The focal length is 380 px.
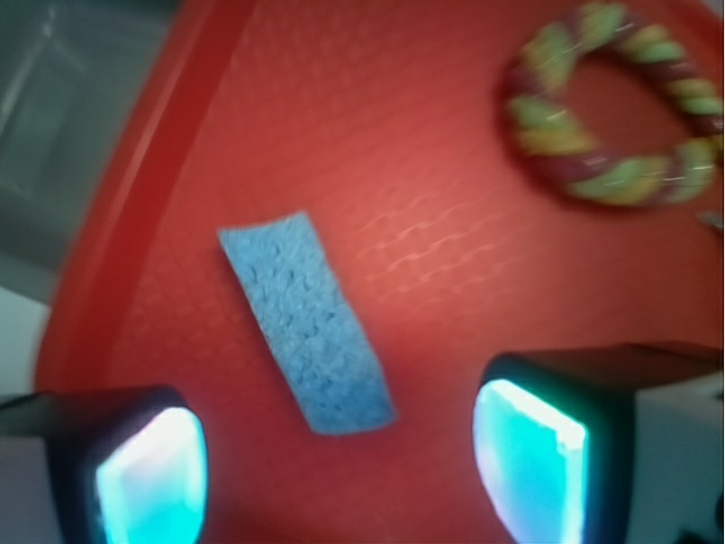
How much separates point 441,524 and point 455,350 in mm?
57

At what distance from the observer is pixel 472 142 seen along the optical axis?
13.1cm

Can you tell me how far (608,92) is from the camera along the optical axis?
136 millimetres

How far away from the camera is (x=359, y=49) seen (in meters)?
0.133

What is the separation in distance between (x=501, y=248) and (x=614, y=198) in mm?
41

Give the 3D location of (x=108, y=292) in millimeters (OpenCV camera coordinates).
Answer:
(-75, 5, 115)

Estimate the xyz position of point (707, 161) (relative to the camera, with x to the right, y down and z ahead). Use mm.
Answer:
(128, -41, 117)

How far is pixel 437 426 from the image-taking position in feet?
0.399

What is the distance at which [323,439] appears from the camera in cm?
12.0

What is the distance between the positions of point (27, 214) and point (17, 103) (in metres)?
0.046

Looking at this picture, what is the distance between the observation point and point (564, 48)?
0.397ft

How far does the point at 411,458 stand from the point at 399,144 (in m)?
0.106

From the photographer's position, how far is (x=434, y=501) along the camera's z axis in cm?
11.9

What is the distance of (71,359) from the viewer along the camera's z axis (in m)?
0.110

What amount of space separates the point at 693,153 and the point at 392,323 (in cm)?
12.2

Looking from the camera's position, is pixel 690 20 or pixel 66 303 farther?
pixel 690 20

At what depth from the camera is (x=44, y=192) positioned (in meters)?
0.127

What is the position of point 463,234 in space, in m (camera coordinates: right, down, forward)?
(0.041, -0.015, 0.128)

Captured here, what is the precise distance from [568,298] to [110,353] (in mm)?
156
